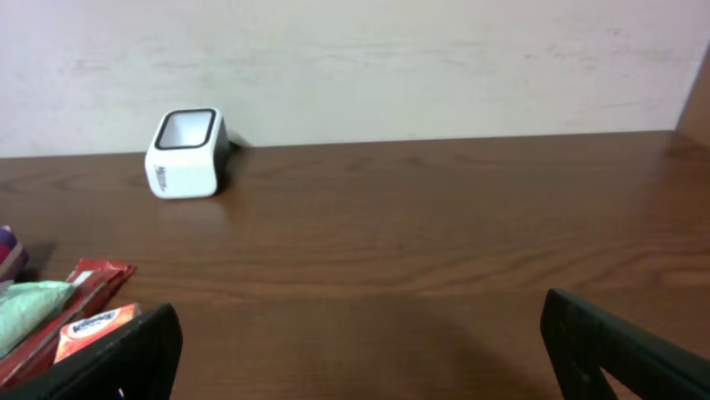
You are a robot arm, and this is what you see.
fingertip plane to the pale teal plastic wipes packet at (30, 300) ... 14 cm
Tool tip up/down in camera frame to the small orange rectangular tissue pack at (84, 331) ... Down
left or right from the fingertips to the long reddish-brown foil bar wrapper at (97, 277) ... Left
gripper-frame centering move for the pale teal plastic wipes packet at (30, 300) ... Left 25 cm; down 12 cm
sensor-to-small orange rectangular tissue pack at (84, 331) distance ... 26 cm
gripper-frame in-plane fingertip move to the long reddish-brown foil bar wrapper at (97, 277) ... Left 24 cm; down 13 cm
